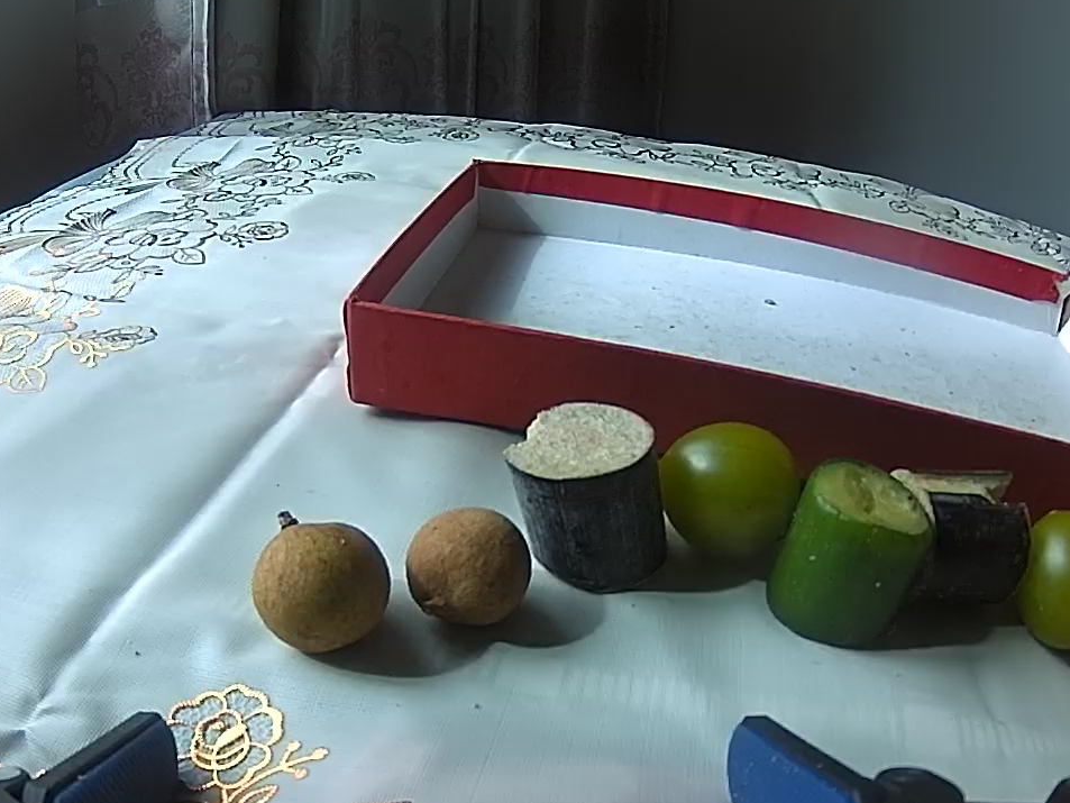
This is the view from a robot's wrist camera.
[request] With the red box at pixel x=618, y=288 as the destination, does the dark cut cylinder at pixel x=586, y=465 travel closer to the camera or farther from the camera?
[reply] Farther
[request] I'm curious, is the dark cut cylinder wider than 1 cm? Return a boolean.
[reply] True
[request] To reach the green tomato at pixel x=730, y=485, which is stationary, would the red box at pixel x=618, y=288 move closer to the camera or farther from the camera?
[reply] Closer
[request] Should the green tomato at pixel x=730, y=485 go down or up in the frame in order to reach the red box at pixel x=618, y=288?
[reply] Up
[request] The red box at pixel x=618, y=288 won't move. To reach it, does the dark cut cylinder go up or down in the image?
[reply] Up
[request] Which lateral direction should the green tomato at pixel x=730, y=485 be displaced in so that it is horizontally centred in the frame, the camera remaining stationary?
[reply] Left
